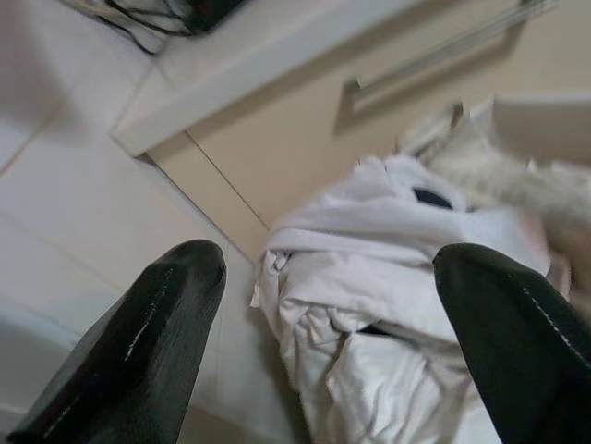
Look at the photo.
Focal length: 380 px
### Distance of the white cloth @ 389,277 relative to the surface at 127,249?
approximately 0.247 m

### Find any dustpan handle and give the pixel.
dustpan handle not visible

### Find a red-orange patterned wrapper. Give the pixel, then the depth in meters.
not in this picture

